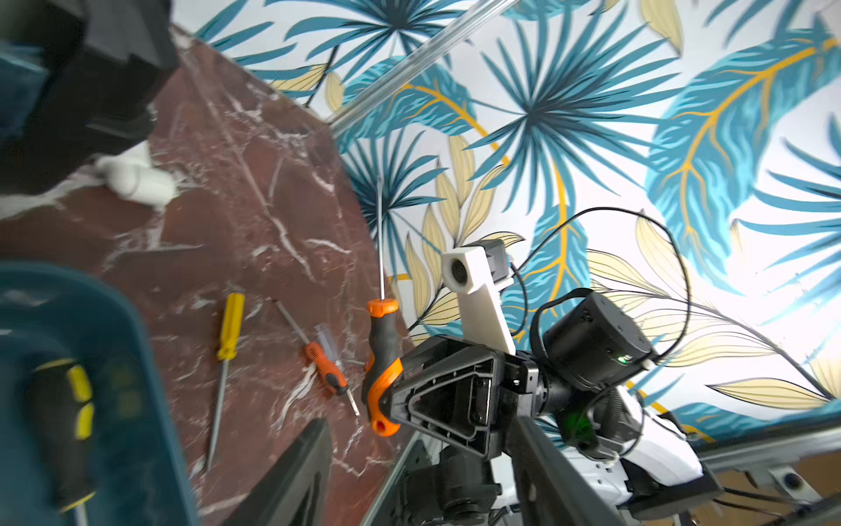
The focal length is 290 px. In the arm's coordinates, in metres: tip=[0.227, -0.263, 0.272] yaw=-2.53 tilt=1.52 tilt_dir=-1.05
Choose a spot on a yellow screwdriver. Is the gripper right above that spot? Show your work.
Yellow screwdriver: pixel (231, 327)
Where the gripper would land: below the image
Offset right in the image ≈ 0.013 m
Offset up in the image ≈ 0.175 m
Image right, in the arm's axes = (cos(yaw), sin(yaw)) = (cos(-2.53), sin(-2.53)) = (-0.819, -0.574)
Image up, in the arm's axes = (-sin(yaw), cos(yaw)) = (0.574, -0.819)
Move = offset right · image right + offset up · image up = 0.013 · (-0.819, -0.574) + 0.175 · (0.574, -0.819) = (0.090, -0.151) m
New position = tip + move = (0.227, -0.263) + (0.090, -0.151) = (0.317, -0.414) m
Distance to move = √(0.090² + (-0.151)²) = 0.176 m
Lined up (within 0.02 m)? 0.176 ≥ 0.02, so no
